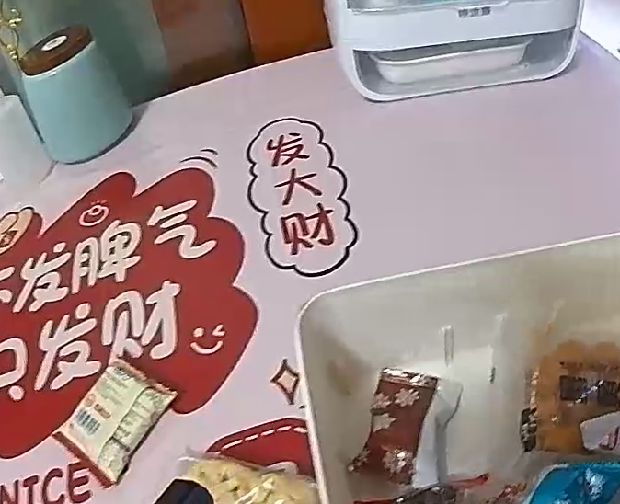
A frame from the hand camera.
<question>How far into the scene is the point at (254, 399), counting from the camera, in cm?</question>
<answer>Its depth is about 37 cm.</answer>
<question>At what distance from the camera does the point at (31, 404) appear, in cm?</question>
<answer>I'd estimate 40 cm.</answer>
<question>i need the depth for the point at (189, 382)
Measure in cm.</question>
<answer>The point at (189, 382) sits about 39 cm away.</answer>
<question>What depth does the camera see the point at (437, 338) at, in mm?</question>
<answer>I'd say 337 mm.</answer>
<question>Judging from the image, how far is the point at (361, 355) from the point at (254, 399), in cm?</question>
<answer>8 cm</answer>
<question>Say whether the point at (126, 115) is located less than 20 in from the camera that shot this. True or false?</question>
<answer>false</answer>
